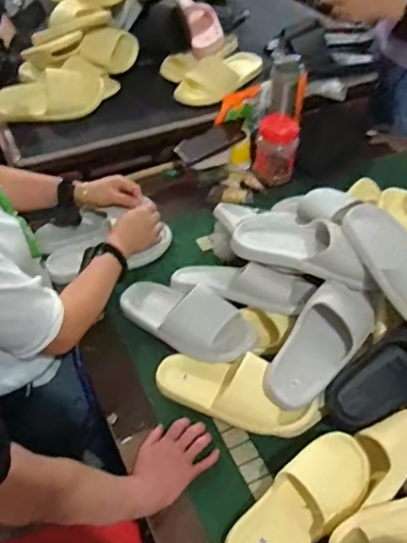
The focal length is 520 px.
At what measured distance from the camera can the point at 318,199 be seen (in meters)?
1.00

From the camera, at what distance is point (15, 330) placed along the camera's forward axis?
760 mm

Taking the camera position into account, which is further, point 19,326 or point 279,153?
point 279,153

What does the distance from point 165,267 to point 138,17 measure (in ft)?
2.11

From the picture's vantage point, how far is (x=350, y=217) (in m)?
0.88

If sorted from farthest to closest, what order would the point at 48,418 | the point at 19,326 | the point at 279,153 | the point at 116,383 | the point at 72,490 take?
the point at 279,153 > the point at 48,418 > the point at 116,383 > the point at 19,326 > the point at 72,490

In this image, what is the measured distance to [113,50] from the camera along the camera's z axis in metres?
1.25

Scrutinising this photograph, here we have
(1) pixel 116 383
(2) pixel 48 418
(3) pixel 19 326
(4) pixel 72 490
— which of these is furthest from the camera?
(2) pixel 48 418

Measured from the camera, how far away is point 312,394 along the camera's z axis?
30.23 inches

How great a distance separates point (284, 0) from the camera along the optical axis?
139.1 centimetres

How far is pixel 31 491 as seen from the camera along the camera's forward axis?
1.663 feet

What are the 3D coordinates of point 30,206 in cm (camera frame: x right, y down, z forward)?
(-34.2, -12.3, 104.1)

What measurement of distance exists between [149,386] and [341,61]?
3.136 feet

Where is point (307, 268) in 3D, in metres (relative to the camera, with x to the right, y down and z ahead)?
(0.167, 0.000, 0.857)

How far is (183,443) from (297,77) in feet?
2.73

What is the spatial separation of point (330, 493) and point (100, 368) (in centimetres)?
42.5

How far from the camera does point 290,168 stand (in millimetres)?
1222

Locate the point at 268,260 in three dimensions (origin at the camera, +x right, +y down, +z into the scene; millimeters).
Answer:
(107, -14, 875)

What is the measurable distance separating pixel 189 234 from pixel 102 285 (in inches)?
10.65

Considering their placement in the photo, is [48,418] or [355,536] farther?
[48,418]

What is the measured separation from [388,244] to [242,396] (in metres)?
0.34

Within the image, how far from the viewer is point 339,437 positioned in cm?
73.6

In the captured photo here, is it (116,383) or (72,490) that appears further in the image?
(116,383)
